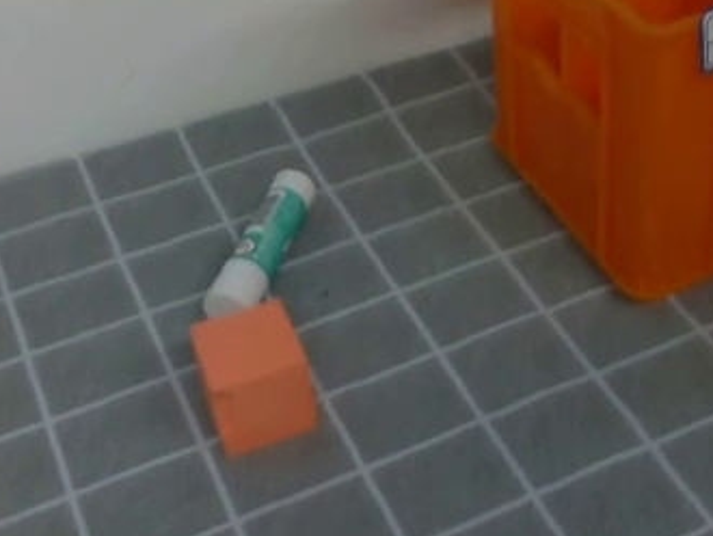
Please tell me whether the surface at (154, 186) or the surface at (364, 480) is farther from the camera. the surface at (154, 186)
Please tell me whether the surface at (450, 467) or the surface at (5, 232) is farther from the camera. the surface at (5, 232)
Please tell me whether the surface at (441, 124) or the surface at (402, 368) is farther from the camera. the surface at (441, 124)
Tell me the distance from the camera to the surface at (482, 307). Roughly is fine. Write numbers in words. fifty-three centimetres
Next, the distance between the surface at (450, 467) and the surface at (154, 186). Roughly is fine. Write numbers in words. twenty-two centimetres
